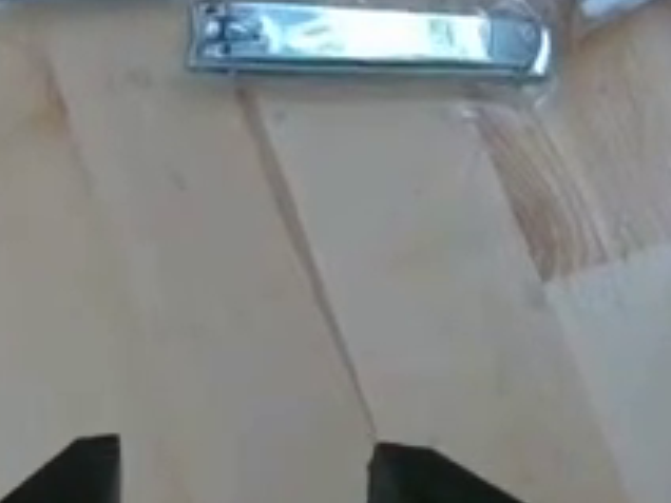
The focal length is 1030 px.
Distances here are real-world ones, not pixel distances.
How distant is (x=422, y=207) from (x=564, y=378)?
47 mm

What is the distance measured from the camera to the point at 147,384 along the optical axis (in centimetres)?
23.4

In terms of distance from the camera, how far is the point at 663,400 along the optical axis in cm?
22.5

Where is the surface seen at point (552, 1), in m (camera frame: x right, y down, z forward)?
(0.046, -0.055, 0.241)

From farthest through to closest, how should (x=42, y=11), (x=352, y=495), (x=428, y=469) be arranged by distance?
(x=42, y=11) → (x=352, y=495) → (x=428, y=469)

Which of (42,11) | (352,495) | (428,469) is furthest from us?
(42,11)

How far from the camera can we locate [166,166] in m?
0.24

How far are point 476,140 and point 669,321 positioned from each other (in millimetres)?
55

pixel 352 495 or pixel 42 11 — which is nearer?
pixel 352 495

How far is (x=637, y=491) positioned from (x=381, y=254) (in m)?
0.07

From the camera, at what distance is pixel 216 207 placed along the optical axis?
0.24 metres

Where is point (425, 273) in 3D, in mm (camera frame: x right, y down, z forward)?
(19, 5, 233)

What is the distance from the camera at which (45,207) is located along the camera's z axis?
24.3 cm

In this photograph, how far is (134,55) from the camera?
0.25 m

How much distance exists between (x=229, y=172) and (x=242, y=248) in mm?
18

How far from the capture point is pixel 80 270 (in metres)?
0.24

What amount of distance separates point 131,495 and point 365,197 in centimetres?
8.6

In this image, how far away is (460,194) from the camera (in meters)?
0.24

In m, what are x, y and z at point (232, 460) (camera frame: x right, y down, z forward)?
(-0.024, 0.047, 0.229)

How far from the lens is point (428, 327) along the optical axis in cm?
23.1

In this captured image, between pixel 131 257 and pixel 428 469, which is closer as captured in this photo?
pixel 428 469
